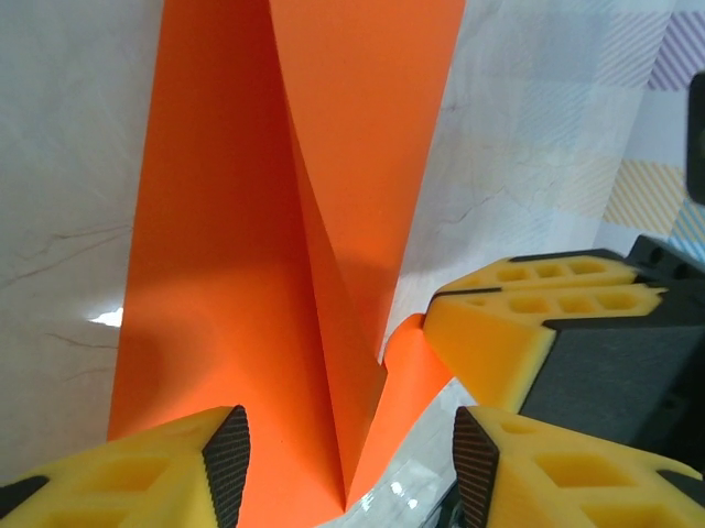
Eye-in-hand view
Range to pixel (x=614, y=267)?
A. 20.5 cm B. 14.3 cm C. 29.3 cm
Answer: B.
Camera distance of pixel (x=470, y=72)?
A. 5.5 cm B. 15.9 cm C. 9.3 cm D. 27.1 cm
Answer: B.
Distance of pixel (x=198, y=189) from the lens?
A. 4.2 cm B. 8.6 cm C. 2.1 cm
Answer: B.
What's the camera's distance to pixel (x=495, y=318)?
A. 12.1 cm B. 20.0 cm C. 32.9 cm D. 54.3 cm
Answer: A.
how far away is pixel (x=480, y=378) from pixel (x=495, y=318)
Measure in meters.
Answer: 0.019 m
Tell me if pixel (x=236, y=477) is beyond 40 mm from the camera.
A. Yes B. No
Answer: A.
